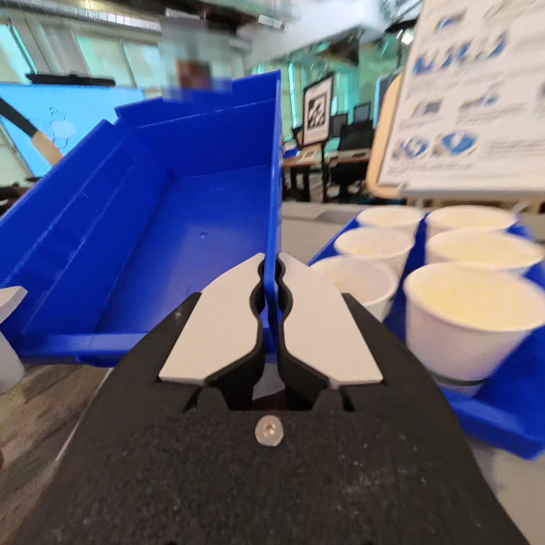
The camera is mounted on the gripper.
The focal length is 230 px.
- how far away is the spot at <259, 1> from the camera in this shot
Measure in m. Leave out the unit.
= 3.59
- how far away is the spot at <332, 196> from the camera in this shot
Measure in m. Leave out the unit.
= 3.46
- how far away is the spot at <216, 527> from the camera in this shot
Measure in m. Leave out the unit.
= 0.04
- how far away is the spot at <243, 242> from the camera in this shot
Measure in m. Leave out the unit.
= 0.25
- how far away is the spot at <147, 10> from the camera in this shot
Measure in m. Leave out the unit.
= 3.70
